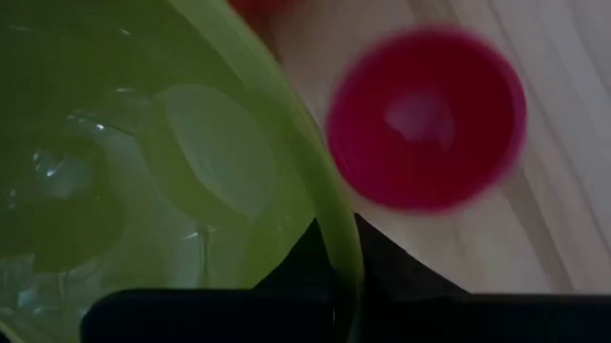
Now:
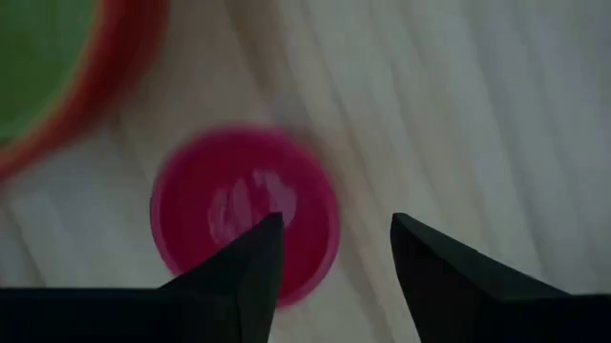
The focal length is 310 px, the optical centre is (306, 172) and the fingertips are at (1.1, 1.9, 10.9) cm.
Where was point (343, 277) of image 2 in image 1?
[507, 206]
